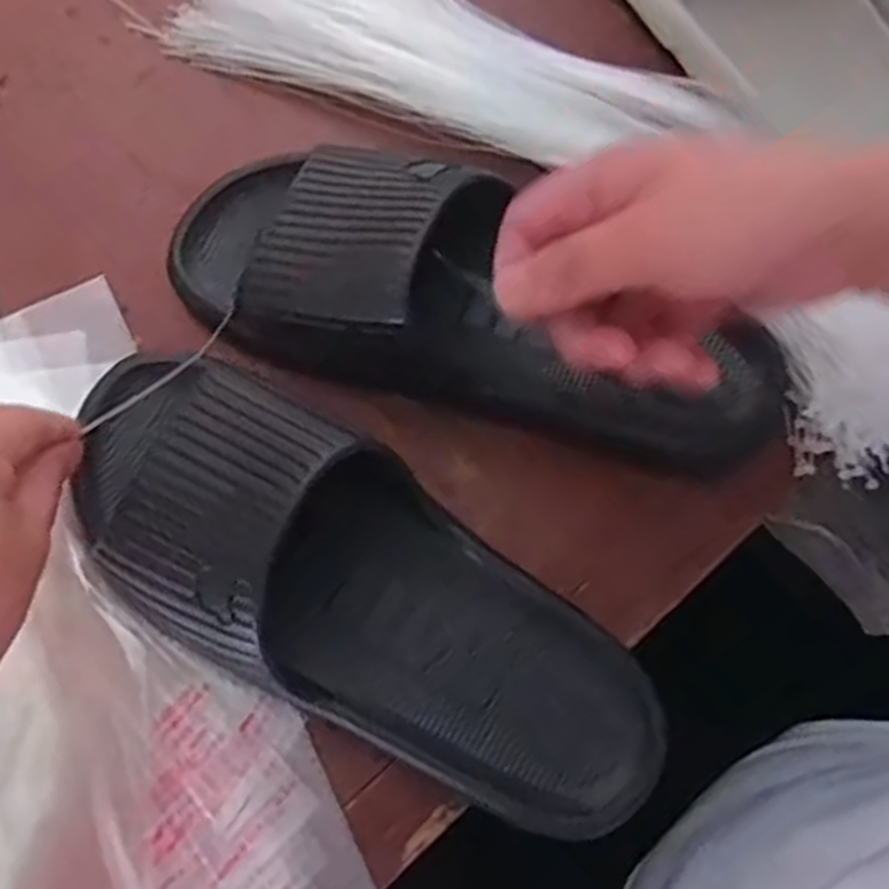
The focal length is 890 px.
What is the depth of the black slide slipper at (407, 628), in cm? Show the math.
Opposite edges: (88, 441), (666, 756)
Actual size across the view ≈ 26.6 cm
Apparent size = √((666 - 88)² + (756 - 441)²) = 658 px
Distance from the camera = focal length · actual size / apparent size = 890 · 26.6 / 658 = 36.0 cm
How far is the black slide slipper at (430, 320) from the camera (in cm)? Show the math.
Opposite edges: (183, 215), (786, 379)
Actual size across the view ≈ 26.6 cm
Apparent size = √((786 - 183)² + (379 - 215)²) = 625 px
Distance from the camera = focal length · actual size / apparent size = 890 · 26.6 / 625 = 37.9 cm
